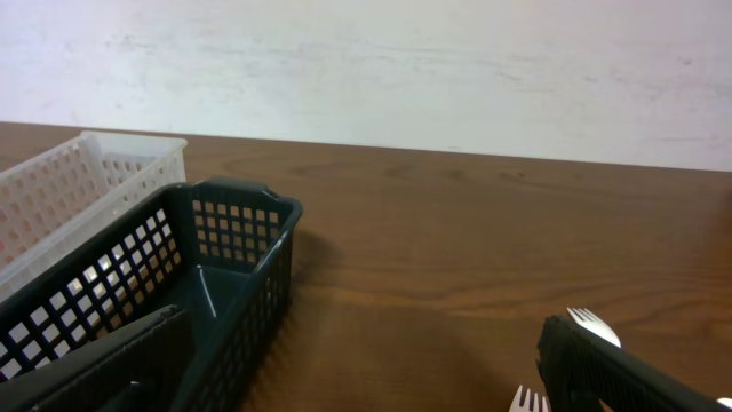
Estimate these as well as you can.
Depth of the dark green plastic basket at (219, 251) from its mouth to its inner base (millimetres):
82
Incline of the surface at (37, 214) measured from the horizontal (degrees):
87
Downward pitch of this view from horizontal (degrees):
32
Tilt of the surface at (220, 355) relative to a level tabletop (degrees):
82
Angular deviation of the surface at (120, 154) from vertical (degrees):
6
